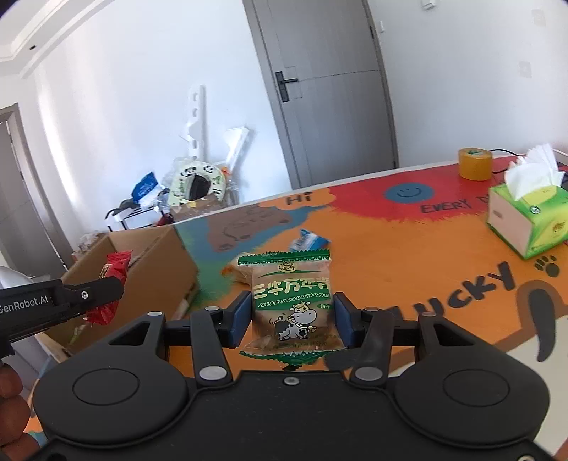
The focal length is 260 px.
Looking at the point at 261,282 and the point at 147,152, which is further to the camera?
the point at 147,152

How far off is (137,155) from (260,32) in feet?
4.410

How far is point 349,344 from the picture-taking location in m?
0.094

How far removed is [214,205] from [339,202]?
54.69 inches

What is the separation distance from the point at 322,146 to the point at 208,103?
899mm

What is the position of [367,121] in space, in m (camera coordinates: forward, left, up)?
(1.777, -0.564, 0.835)

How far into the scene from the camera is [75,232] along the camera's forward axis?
6.991 ft

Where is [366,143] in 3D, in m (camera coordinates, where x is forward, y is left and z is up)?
(1.860, -0.561, 0.686)

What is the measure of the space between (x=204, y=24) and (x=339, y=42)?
978 mm

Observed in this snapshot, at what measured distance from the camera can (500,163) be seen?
0.474 m

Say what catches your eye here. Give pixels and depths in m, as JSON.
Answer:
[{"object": "green biscuit packet", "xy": [289, 301], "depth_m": 0.126}]

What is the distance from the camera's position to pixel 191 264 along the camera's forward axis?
1.061 feet

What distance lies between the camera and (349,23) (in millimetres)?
1408

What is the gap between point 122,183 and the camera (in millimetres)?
1951

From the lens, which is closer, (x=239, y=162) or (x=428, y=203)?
(x=428, y=203)

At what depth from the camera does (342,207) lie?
46.5cm

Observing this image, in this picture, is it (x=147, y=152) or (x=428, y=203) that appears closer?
(x=428, y=203)

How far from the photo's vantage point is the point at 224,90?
164.3cm
